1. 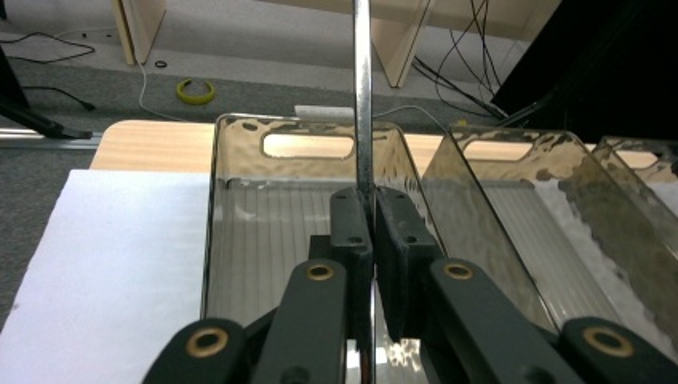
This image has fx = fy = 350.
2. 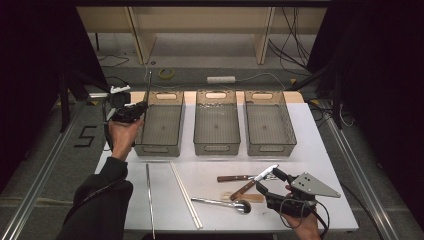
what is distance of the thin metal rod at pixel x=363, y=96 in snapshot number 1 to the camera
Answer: 10.9 cm
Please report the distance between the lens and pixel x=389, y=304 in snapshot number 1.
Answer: 8.5 cm
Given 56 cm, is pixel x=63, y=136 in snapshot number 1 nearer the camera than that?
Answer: no
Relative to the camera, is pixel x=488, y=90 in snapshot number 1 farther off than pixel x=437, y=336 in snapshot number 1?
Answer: yes
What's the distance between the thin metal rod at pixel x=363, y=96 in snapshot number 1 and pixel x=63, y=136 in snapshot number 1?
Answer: 135.2 cm
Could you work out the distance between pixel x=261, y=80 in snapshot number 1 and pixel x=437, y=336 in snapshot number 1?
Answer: 166.2 cm
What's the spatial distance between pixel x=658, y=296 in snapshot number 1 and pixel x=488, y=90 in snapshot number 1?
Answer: 184.9 cm
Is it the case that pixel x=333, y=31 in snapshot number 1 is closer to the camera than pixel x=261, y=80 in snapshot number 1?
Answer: no
